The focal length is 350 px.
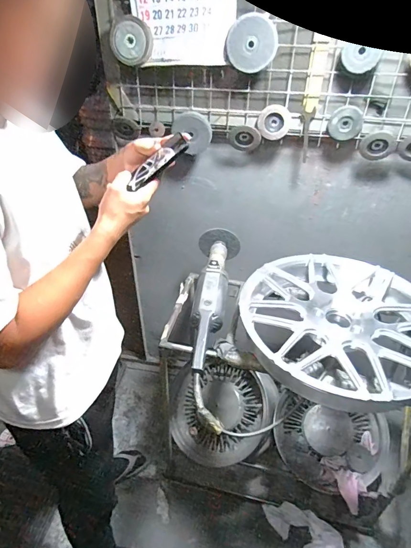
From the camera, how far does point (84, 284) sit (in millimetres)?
568

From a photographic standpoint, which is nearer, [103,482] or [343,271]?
[343,271]

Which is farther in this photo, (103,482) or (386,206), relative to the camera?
(103,482)

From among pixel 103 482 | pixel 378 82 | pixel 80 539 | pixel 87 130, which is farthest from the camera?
pixel 87 130

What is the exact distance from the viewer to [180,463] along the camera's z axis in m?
1.29

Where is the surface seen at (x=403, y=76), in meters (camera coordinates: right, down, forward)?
(0.477, -0.476, 0.851)

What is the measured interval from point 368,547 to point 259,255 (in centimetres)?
97.1

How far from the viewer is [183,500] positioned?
1.20 m

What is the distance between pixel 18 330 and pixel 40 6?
41.4 cm

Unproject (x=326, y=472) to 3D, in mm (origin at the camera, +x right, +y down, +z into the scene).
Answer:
(368, 603, 1072)

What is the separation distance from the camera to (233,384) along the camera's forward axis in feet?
3.87

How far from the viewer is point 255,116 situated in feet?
3.16

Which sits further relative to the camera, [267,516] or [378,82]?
[267,516]

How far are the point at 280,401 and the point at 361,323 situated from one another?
1.477 ft

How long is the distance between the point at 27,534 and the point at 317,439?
0.96 m

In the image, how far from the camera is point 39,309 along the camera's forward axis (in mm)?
513

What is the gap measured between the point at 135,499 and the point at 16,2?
4.378ft

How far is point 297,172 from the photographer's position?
106.2 centimetres

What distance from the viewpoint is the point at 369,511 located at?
1.08m

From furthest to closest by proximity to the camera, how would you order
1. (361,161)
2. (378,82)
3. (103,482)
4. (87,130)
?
(87,130)
(103,482)
(361,161)
(378,82)

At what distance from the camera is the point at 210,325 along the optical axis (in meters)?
0.90

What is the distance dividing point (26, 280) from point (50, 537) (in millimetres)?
1020

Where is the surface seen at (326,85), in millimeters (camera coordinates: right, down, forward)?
(305, -475, 891)
